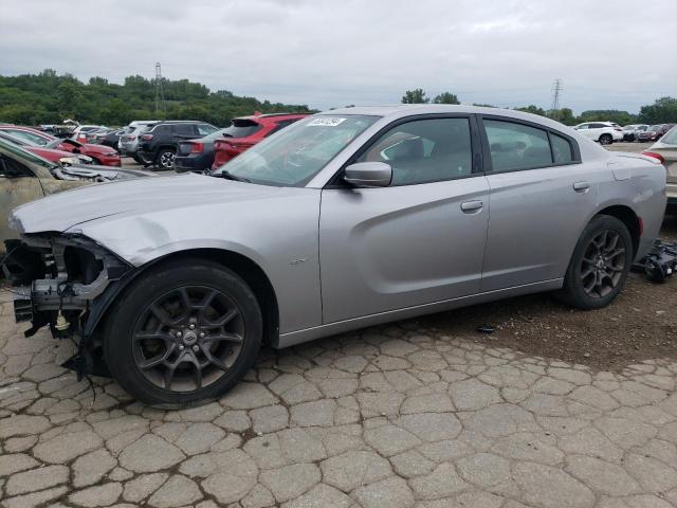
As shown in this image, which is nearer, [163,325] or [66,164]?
[163,325]

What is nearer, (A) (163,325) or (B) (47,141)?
(A) (163,325)

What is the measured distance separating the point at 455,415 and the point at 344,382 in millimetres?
685

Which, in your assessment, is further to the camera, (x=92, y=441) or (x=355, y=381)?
(x=355, y=381)

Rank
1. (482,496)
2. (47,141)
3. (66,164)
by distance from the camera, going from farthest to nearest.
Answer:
(47,141)
(66,164)
(482,496)

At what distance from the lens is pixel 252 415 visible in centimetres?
283

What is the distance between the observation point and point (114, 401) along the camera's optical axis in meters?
2.95

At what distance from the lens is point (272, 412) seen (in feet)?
9.41

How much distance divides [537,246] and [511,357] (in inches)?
33.3

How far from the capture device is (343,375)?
3.29 metres

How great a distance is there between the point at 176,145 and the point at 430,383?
1604cm

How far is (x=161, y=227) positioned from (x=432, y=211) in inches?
64.3

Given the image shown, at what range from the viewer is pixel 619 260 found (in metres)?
4.41

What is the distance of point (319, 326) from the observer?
10.4 feet

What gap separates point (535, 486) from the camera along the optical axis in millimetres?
2303

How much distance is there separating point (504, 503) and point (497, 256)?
73.3 inches

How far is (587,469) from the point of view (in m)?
2.42

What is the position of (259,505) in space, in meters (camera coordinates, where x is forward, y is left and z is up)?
(2.17, 0.32, -1.01)

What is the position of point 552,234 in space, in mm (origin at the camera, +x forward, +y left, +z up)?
(3912, -1553, 142)

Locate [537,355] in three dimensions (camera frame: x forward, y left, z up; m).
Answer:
(3.63, -1.34, -0.68)

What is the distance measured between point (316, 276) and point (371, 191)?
0.63 meters

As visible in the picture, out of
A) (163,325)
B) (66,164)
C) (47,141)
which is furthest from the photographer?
(47,141)

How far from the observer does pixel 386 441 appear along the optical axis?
2607mm
